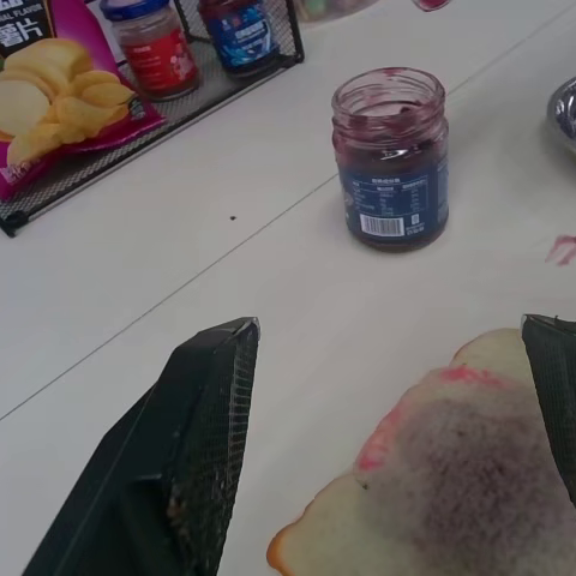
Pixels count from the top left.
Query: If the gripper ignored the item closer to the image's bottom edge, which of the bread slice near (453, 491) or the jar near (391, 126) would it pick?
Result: the jar
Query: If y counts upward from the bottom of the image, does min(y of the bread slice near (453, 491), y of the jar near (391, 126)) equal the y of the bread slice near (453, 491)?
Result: yes
